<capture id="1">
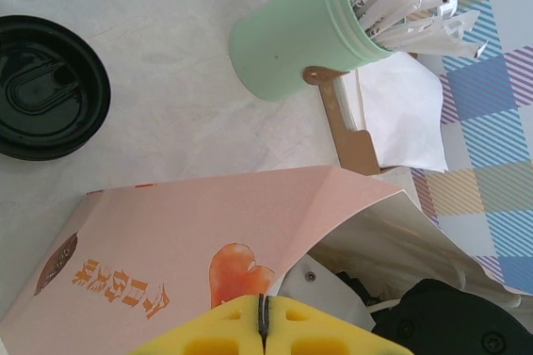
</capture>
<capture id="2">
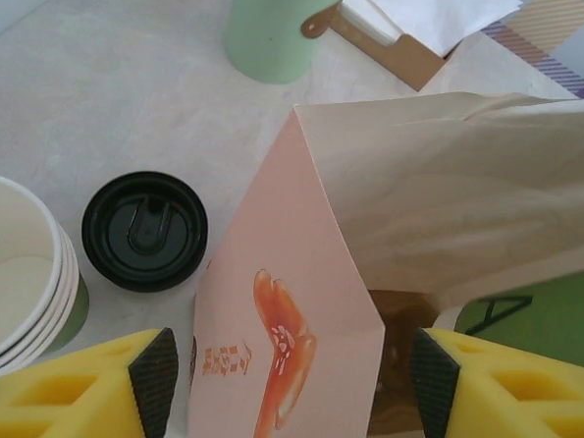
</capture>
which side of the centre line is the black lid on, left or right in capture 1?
left

